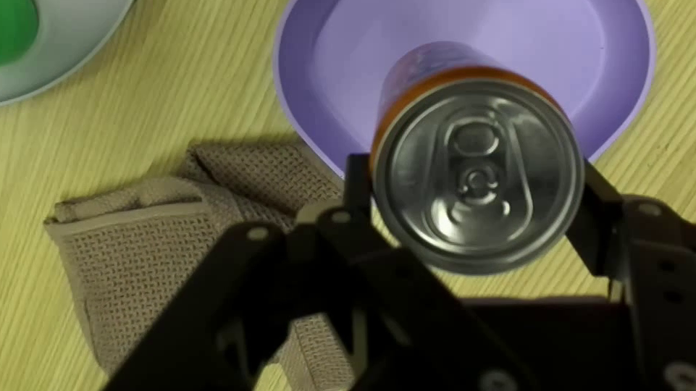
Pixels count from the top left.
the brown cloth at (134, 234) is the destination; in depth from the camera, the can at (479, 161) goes farther
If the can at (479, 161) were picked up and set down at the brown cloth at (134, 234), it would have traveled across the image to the left.
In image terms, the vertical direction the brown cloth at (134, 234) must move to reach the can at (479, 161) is up.
